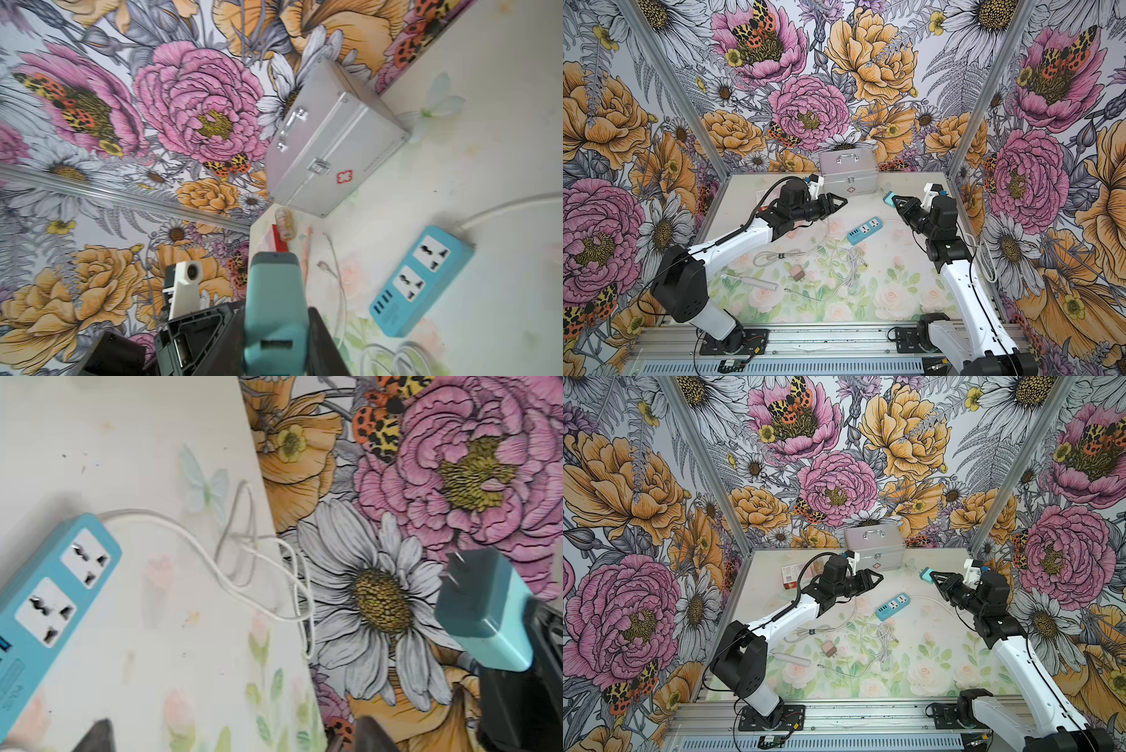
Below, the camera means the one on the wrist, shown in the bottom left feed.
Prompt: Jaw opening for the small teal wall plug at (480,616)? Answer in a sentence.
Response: Side to side, the width of the small teal wall plug at (480,616) is about 4.3 centimeters.

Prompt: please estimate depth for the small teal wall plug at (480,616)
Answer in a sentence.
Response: Measured from the camera, the small teal wall plug at (480,616) is 17.9 centimeters away.

